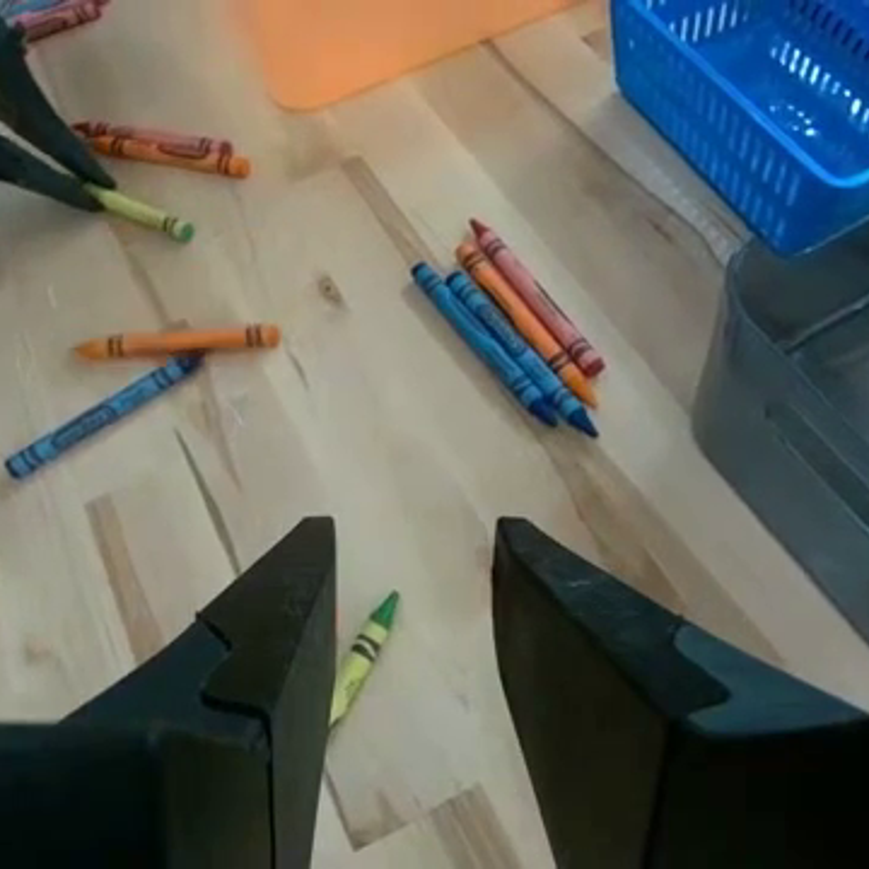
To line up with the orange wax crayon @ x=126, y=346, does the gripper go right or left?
left
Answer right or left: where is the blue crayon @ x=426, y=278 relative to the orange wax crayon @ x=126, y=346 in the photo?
right
